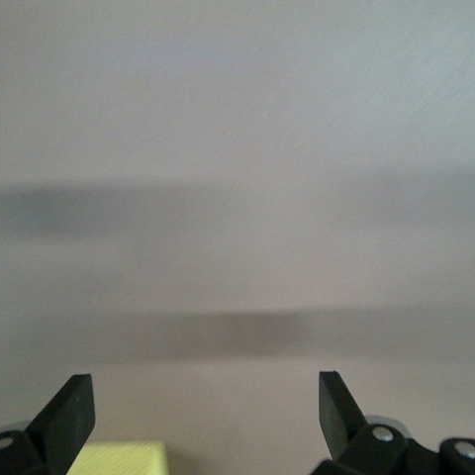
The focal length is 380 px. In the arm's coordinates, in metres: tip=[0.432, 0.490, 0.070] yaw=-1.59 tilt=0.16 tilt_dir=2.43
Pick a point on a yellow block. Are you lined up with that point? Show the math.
Yellow block: pixel (102, 457)
Spot straight below the gripper: (226, 308)
Offset right in the image ≈ -0.088 m
Offset up in the image ≈ -0.111 m
Image right, in the arm's axes = (cos(yaw), sin(yaw)) = (cos(-1.59), sin(-1.59)) = (-0.019, -1.000)
Image up, in the arm's axes = (-sin(yaw), cos(yaw)) = (1.000, -0.019)
Move = offset right × image right + offset up × image up = -0.088 × (-0.019, -1.000) + (-0.111) × (1.000, -0.019) = (-0.109, 0.090) m
New position = tip + move = (0.432, 0.490) + (-0.109, 0.090) = (0.323, 0.580) m
Length of the move = √((-0.109)² + 0.090²) = 0.141 m
Lined up (within 0.02 m)? 0.141 ≥ 0.02, so no
